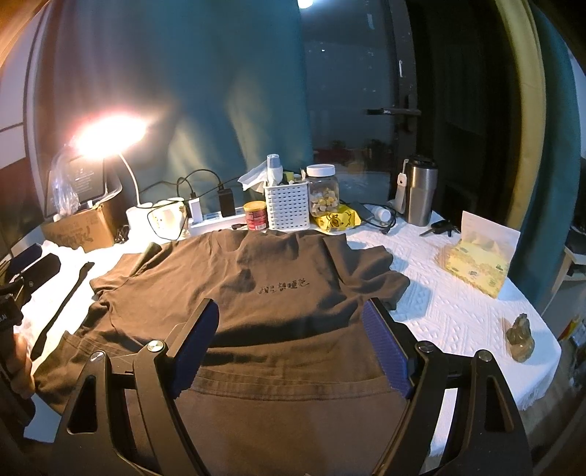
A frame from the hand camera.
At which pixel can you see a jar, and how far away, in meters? [322, 190], 0.493 m
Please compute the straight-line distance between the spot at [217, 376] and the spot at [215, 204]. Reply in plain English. I'd say 0.462 m.
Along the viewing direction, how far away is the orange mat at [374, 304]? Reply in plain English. I can't find the orange mat in this picture.
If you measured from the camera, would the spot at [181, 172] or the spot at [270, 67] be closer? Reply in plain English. The spot at [270, 67] is closest.
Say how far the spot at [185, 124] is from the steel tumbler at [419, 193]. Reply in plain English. About 0.588 m apart.
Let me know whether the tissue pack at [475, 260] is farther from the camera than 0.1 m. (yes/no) yes
